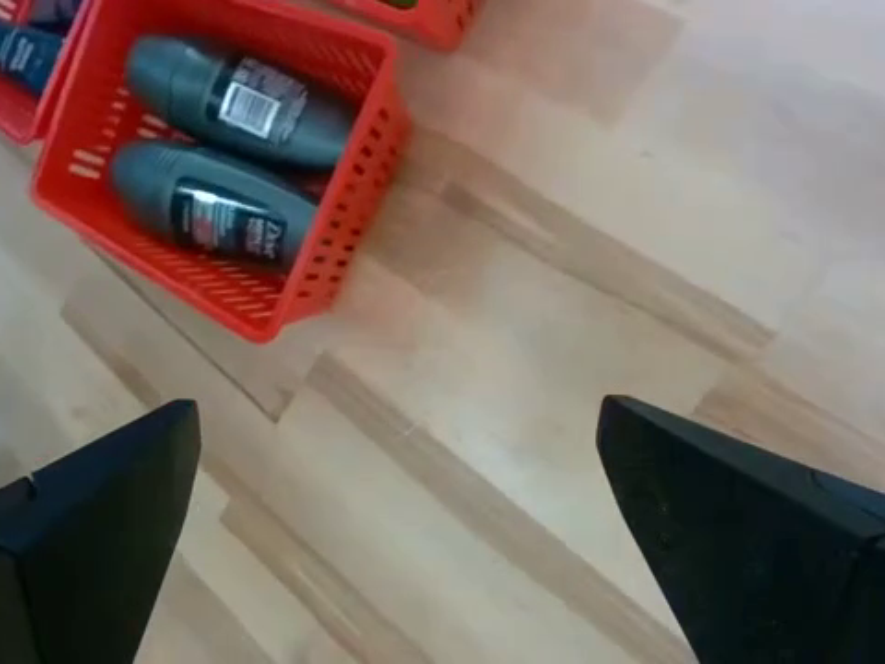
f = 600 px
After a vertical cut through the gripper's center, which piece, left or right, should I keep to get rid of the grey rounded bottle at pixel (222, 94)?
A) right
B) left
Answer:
A
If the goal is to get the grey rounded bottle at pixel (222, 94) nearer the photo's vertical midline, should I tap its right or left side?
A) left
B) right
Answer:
A
